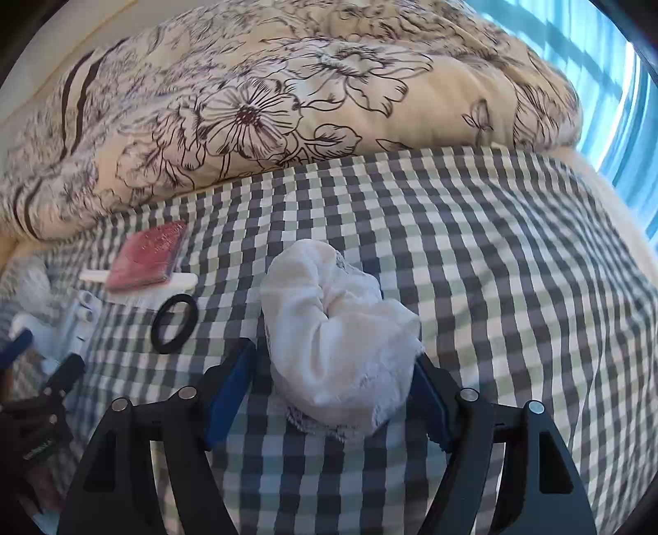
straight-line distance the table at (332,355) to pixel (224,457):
can't see any table
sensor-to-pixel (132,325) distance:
138 mm
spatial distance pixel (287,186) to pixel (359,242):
79 mm
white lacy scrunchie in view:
yes
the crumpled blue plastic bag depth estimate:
not found
